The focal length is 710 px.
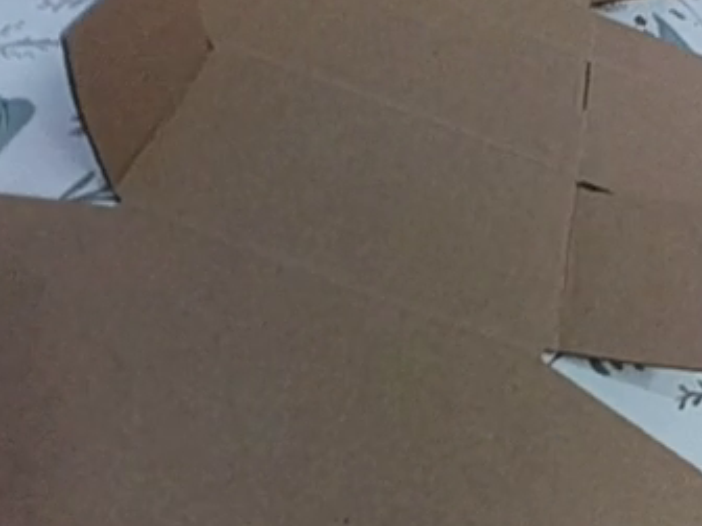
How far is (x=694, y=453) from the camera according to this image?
0.15 meters

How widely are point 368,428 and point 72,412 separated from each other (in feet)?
0.19

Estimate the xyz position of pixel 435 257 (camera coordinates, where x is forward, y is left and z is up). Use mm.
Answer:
(166, -20, 1)

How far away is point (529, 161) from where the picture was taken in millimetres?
194

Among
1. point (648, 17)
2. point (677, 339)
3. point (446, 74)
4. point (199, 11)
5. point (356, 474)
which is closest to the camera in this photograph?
point (356, 474)

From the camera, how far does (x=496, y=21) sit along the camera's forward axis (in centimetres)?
23.3

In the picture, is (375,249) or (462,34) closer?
(375,249)

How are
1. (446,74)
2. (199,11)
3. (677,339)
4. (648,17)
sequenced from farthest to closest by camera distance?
(648,17) → (446,74) → (199,11) → (677,339)

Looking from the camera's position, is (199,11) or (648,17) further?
(648,17)

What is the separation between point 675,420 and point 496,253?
60mm

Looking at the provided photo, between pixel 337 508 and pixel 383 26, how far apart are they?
150 mm

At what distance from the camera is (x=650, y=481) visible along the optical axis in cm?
14.3

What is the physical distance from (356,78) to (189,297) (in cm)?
8.6

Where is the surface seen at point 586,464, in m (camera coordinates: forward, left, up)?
(0.142, -0.050, -0.043)

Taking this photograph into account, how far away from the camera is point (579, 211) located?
0.611 feet

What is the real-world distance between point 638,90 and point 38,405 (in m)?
0.21

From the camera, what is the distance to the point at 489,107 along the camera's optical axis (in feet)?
0.67

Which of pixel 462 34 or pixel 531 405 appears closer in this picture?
pixel 531 405

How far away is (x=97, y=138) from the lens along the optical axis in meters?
0.15

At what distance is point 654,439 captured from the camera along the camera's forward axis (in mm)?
149

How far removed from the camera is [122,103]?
15.7cm

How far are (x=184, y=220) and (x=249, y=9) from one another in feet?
0.28

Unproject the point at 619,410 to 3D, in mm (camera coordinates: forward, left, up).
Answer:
(153, -61, -34)
